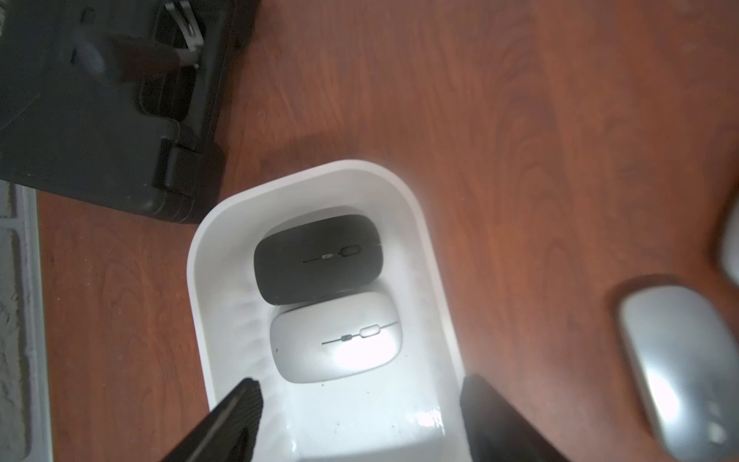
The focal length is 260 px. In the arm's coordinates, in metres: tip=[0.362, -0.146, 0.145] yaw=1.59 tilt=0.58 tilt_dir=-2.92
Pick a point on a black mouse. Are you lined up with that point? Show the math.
Black mouse: pixel (316, 260)
Where the gripper would land: (381, 322)
Error right in the picture ≈ -0.051 m
Error up in the picture ≈ 0.044 m
Picture right, in the arm's axes = (cos(yaw), sin(yaw)) = (cos(1.59), sin(1.59)) = (-0.019, 1.000)
Picture up, in the arm's axes = (-sin(yaw), cos(yaw)) = (-1.000, -0.019)
Move = error right * picture right + error up * picture up = -0.051 * (-0.019, 1.000) + 0.044 * (-1.000, -0.019) = (-0.043, -0.052) m
New position = tip + move = (0.362, -0.146) + (-0.043, -0.052) = (0.319, -0.198) m
Length of the move = sqrt((-0.043)^2 + (-0.052)^2) = 0.067 m
Lined up (within 0.02 m)? 0.067 >= 0.02, so no
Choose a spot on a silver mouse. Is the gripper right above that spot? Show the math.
Silver mouse: pixel (332, 339)
Where the gripper would land: (381, 322)
Error right in the picture ≈ -0.037 m
Error up in the picture ≈ -0.012 m
Picture right, in the arm's axes = (cos(yaw), sin(yaw)) = (cos(1.59), sin(1.59)) = (-0.019, 1.000)
Picture up, in the arm's axes = (-sin(yaw), cos(yaw)) = (-1.000, -0.019)
Move = error right * picture right + error up * picture up = -0.037 * (-0.019, 1.000) + (-0.012) * (-1.000, -0.019) = (0.013, -0.037) m
New position = tip + move = (0.362, -0.146) + (0.013, -0.037) = (0.375, -0.183) m
Length of the move = sqrt(0.013^2 + (-0.037)^2) = 0.039 m
Lined up (within 0.02 m)? 0.039 >= 0.02, so no
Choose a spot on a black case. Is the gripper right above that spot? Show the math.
Black case: pixel (93, 141)
Where the gripper would land: (381, 322)
Error right in the picture ≈ -0.216 m
Error up in the picture ≈ 0.129 m
Picture right, in the arm's axes = (cos(yaw), sin(yaw)) = (cos(1.59), sin(1.59)) = (-0.019, 1.000)
Picture up, in the arm's axes = (-sin(yaw), cos(yaw)) = (-1.000, -0.019)
Move = error right * picture right + error up * picture up = -0.216 * (-0.019, 1.000) + 0.129 * (-1.000, -0.019) = (-0.125, -0.218) m
New position = tip + move = (0.362, -0.146) + (-0.125, -0.218) = (0.237, -0.364) m
Length of the move = sqrt((-0.125)^2 + (-0.218)^2) = 0.251 m
Lined up (within 0.02 m)? 0.251 >= 0.02, so no
